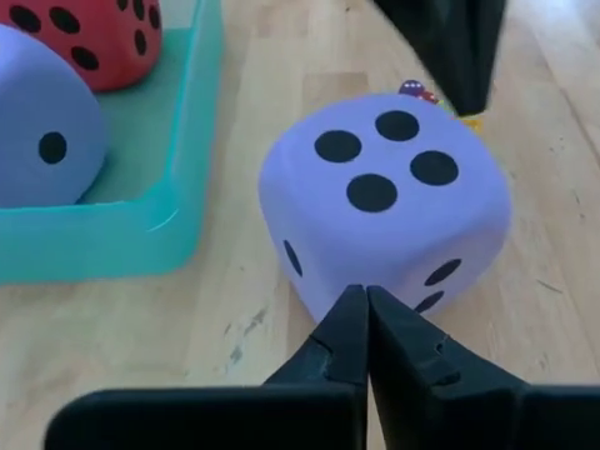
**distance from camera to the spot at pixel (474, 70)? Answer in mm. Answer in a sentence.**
Looking through the camera, the spot at pixel (474, 70) is about 163 millimetres away.

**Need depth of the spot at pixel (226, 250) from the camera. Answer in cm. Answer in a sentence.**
The spot at pixel (226, 250) is at a depth of 22.2 centimetres.

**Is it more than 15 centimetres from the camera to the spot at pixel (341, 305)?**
no

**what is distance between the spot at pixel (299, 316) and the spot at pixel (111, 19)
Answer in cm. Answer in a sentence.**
The segment joining the spot at pixel (299, 316) and the spot at pixel (111, 19) has a length of 22.3 centimetres.

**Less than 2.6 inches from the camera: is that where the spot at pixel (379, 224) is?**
no

